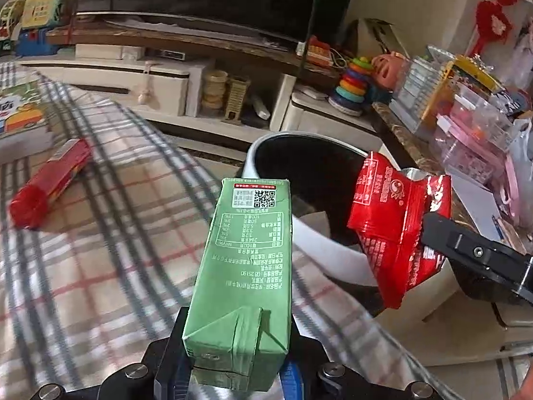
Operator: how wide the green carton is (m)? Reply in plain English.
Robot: The real width of the green carton is roughly 0.032 meters.
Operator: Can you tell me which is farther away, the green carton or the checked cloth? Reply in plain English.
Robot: When the green carton and the checked cloth are compared by camera distance, the farther is the checked cloth.
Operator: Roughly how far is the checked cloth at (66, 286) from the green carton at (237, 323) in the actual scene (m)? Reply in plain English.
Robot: The green carton at (237, 323) lies at a distance from the checked cloth at (66, 286) of about 0.133 meters.
